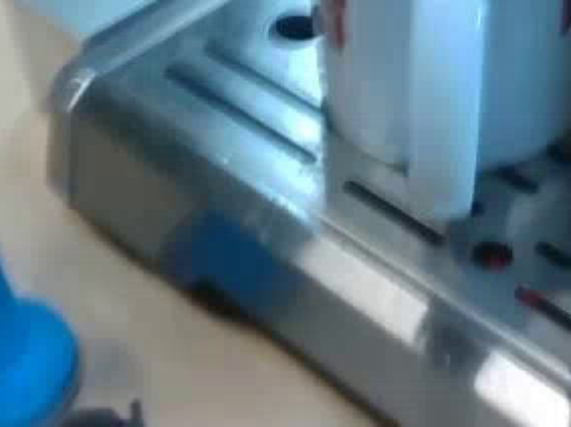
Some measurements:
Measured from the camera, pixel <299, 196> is 34.0 cm away.
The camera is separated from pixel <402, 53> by 31.3 cm.
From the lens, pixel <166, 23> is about 40.9 cm away.
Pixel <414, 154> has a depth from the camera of 28.3 cm.
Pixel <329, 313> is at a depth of 32.5 cm.
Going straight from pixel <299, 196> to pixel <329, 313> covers 3.5 cm.
